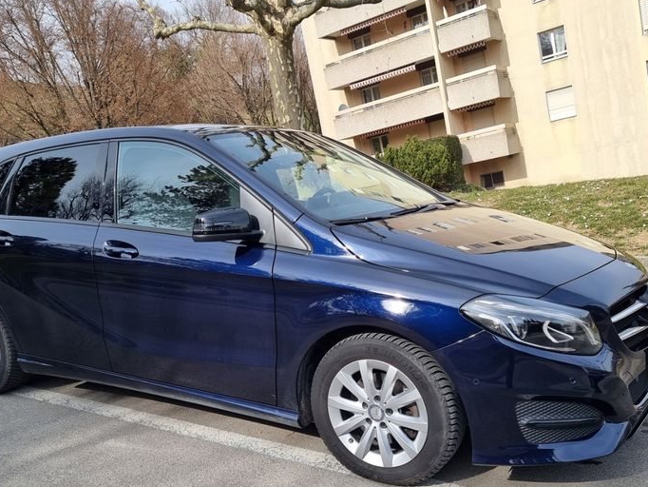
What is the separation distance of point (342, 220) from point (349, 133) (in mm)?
34791

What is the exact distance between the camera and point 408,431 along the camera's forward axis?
3269 millimetres

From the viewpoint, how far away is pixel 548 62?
31255mm

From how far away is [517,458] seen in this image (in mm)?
3057

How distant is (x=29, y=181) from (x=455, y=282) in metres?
3.08

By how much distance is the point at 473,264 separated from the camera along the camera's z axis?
325 cm

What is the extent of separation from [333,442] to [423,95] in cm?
3275

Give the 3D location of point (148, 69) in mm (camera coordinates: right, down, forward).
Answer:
(-7675, -7560, 31720)

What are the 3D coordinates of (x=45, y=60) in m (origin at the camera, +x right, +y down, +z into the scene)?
(-11.55, -7.55, 29.88)

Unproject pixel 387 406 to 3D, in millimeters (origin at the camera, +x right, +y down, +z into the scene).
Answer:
(286, 738, 3237)

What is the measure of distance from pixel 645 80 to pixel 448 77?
360 inches

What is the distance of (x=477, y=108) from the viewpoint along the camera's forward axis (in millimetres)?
34487

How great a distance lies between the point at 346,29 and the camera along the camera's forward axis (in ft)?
125

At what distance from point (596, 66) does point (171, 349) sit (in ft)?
95.2

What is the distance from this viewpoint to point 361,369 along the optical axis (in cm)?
329

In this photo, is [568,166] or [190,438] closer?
[190,438]

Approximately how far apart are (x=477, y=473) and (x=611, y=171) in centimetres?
2883

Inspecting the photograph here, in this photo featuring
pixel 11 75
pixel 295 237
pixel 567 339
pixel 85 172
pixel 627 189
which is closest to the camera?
pixel 567 339

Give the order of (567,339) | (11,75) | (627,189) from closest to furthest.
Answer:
(567,339) → (627,189) → (11,75)

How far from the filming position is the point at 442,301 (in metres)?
3.11

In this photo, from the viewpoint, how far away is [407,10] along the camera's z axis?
1437 inches

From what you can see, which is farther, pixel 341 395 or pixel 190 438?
pixel 190 438

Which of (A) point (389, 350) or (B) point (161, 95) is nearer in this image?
(A) point (389, 350)
